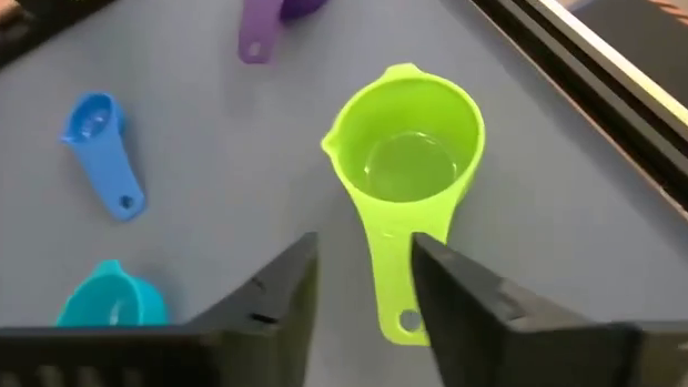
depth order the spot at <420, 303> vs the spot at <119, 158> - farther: the spot at <119, 158>
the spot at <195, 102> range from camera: 33 cm
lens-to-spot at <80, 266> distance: 28 cm
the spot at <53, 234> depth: 31 cm
